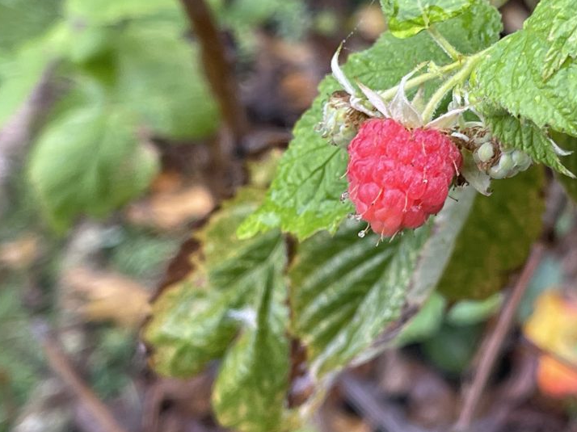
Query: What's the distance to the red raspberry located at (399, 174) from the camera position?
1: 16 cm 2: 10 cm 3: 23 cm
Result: 1
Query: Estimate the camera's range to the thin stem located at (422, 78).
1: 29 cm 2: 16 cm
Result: 2
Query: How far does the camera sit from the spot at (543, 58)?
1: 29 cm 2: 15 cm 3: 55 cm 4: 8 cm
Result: 2
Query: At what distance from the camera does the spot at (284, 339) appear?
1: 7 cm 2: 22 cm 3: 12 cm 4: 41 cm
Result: 2
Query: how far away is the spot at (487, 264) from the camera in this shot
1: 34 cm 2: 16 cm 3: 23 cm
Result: 3
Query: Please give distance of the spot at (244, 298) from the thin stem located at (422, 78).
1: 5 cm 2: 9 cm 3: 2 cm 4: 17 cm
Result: 2
